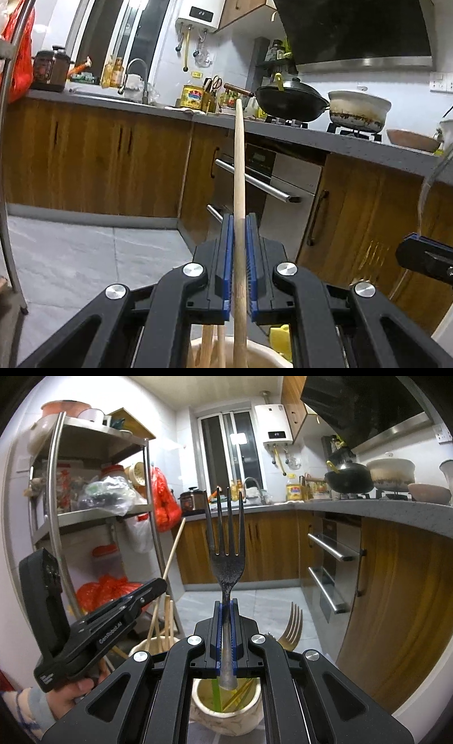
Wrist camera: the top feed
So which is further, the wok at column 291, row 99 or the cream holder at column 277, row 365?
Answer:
wok
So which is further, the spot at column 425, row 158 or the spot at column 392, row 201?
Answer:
spot at column 392, row 201
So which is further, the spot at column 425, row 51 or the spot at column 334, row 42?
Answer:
spot at column 334, row 42
